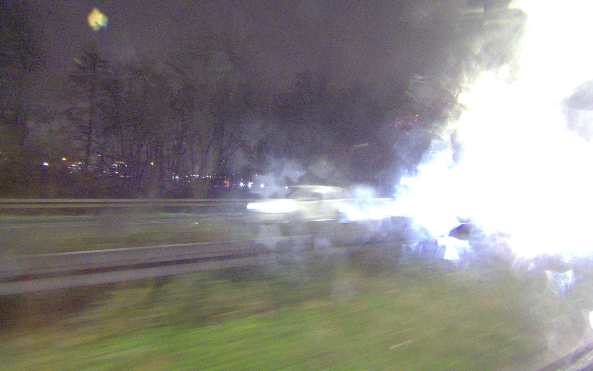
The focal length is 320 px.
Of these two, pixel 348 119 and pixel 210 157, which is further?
pixel 348 119

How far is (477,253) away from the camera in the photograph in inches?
230

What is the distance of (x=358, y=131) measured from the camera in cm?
2683

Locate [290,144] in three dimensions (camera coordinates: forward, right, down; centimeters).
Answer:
(3245, -65, -405)

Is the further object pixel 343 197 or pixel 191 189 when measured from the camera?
pixel 191 189

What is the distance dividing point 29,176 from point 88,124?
21.8 m

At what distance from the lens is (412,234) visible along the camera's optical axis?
202 inches

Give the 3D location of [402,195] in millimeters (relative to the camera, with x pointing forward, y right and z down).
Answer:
(22233, 7429, 653)

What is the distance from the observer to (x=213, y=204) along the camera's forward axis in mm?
16759

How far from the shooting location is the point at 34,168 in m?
15.9

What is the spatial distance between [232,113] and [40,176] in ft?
34.9

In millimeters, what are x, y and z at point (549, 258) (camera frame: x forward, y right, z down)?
(5963, 4721, 1311)

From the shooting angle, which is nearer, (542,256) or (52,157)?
(542,256)

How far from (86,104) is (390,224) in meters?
36.6

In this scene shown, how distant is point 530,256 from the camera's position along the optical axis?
6.00m

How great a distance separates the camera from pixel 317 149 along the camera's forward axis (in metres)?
32.5

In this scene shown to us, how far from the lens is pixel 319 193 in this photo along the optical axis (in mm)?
11288

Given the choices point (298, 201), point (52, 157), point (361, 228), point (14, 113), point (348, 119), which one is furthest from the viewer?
point (14, 113)

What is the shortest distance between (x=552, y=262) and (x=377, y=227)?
3.61m

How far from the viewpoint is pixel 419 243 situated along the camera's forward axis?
206 inches

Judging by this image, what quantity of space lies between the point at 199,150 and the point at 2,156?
27.7 ft

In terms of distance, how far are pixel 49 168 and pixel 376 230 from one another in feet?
53.0

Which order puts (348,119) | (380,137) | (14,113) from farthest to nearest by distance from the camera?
(14,113) → (380,137) → (348,119)
